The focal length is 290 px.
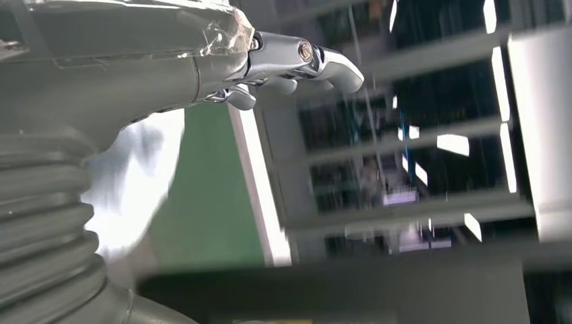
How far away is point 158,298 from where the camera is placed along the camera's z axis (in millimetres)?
334
